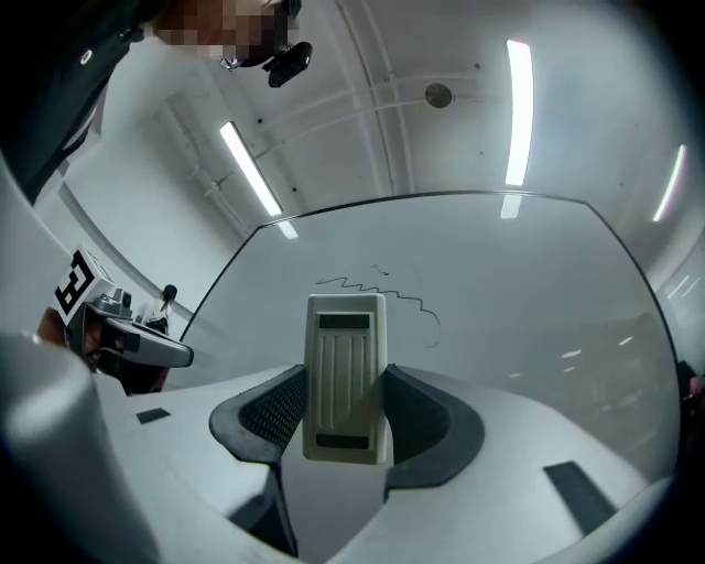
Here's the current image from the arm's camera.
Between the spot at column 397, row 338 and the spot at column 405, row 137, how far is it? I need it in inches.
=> Somewhere around 83.7 in.
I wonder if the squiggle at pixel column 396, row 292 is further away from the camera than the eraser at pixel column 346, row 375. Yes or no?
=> Yes.
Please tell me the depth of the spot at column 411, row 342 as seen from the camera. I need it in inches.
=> Roughly 7.6 in.
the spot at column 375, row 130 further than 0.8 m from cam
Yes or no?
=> Yes.
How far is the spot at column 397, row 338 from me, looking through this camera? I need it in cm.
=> Looks like 20.1 cm.
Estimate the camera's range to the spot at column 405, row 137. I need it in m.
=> I'd estimate 1.430 m.
